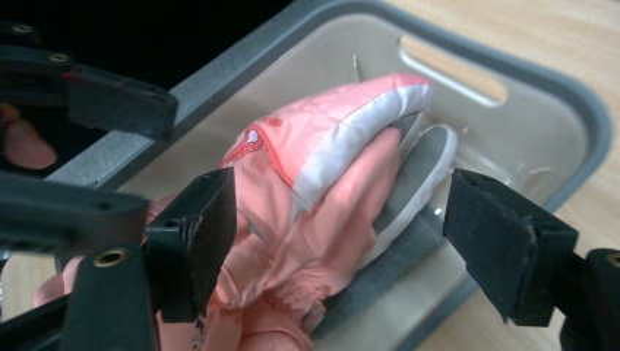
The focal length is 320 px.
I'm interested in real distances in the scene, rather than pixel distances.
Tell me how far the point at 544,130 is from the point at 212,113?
0.206 metres

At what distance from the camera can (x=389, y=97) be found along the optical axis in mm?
157

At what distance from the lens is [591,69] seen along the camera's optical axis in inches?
9.57

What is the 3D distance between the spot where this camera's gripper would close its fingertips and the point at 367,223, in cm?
5.8

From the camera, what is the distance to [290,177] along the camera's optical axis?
13.9 cm

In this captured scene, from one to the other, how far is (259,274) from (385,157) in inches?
3.31

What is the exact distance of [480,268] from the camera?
0.081 meters

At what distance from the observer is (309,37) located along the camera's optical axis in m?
0.238

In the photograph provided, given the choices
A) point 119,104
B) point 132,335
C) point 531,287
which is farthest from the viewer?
point 119,104

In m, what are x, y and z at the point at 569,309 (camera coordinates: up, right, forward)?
(-0.026, 0.051, 0.062)

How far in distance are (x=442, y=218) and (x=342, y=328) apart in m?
0.097

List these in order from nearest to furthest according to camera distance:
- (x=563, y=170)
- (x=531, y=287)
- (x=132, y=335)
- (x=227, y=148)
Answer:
(x=132, y=335)
(x=531, y=287)
(x=563, y=170)
(x=227, y=148)

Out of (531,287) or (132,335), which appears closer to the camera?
(132,335)

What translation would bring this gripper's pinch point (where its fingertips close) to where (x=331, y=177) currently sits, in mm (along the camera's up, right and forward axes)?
(5, 1, 30)

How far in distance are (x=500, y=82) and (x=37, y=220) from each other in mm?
210

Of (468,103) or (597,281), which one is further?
(468,103)

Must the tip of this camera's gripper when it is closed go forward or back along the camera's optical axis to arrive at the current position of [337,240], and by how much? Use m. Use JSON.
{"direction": "forward", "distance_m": 0.039}

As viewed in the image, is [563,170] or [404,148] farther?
[404,148]

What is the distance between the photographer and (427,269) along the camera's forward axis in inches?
8.08

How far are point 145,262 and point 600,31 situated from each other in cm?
35.7

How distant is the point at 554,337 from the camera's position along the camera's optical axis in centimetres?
17.4

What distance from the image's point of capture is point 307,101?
0.170 meters

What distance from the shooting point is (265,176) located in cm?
13.3

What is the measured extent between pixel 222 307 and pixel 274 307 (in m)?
0.045

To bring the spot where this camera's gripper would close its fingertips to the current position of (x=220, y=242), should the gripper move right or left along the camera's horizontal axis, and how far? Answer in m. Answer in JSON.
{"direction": "left", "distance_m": 0.032}

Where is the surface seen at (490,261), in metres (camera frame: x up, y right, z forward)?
(-0.021, 0.044, 0.077)

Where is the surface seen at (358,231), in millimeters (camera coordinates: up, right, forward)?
(-28, 25, 158)
